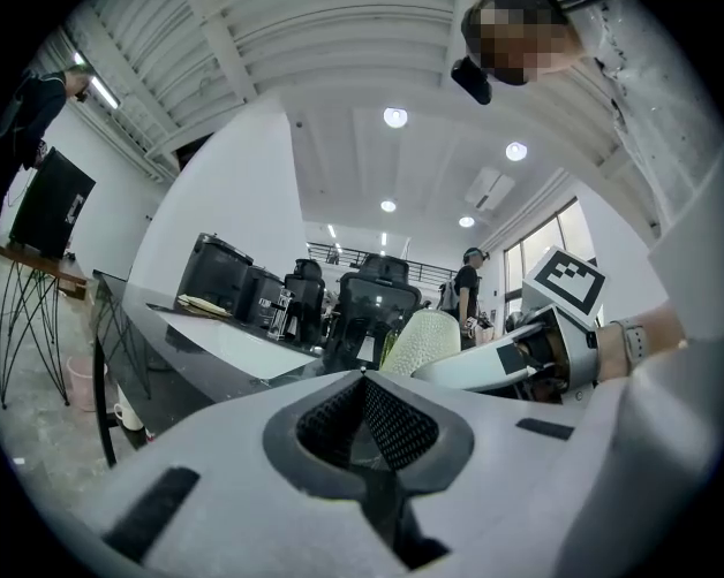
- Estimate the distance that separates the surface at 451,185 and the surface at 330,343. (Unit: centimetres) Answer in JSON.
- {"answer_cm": 559.1}
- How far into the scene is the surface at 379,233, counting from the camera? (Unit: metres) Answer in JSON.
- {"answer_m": 6.770}
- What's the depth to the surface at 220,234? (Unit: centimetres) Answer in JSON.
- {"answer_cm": 132.9}
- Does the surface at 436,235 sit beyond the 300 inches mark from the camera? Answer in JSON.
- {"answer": false}
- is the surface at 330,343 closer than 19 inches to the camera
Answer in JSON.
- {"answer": false}
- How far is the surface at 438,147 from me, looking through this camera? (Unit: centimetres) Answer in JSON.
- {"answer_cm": 355.6}
